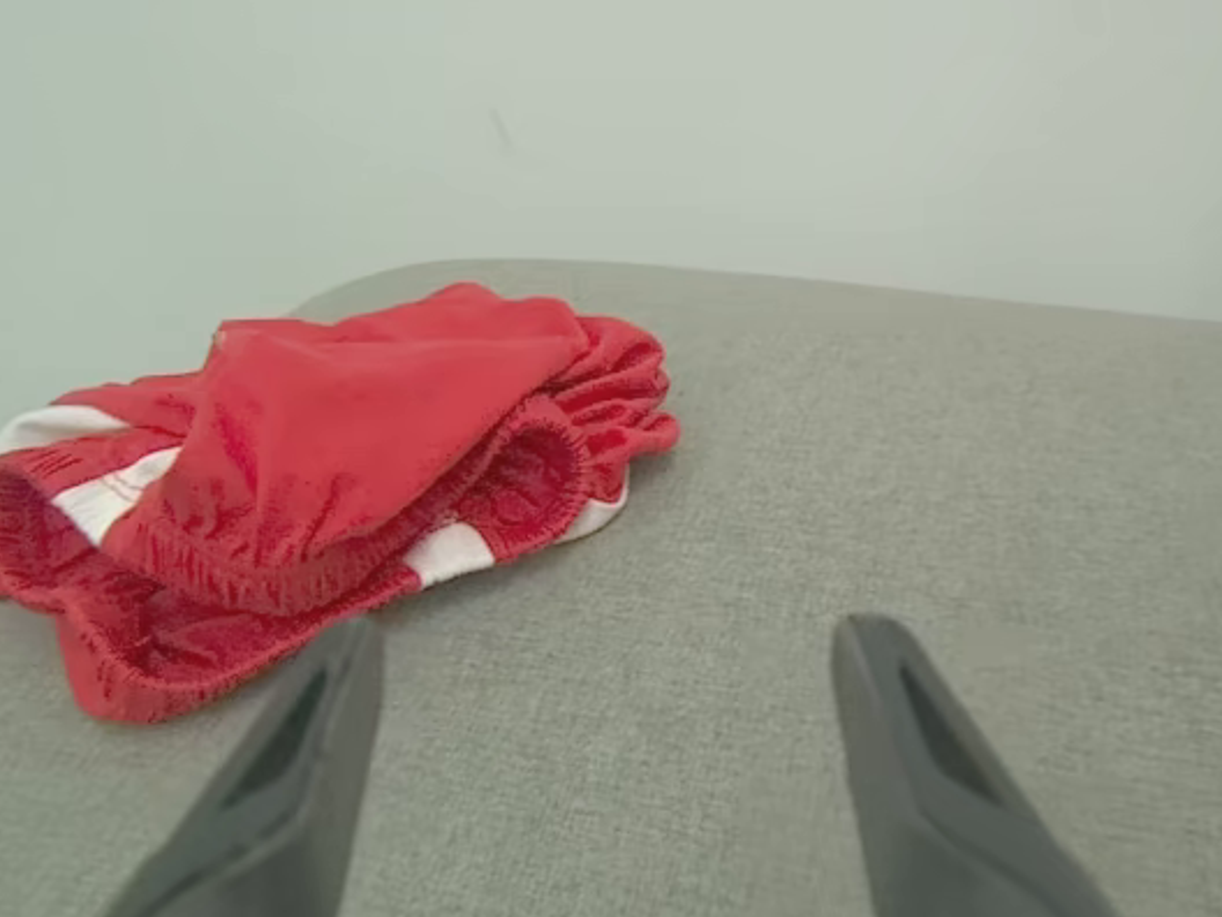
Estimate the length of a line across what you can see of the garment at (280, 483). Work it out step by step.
True span ≈ 18.9 cm
Endpoints: (17, 600), (636, 327)
Span in the image = √((636 − 17)² + (600 − 327)²) = 677 px
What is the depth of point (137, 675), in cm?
25.2
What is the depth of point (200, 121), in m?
0.716
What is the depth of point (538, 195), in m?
0.680
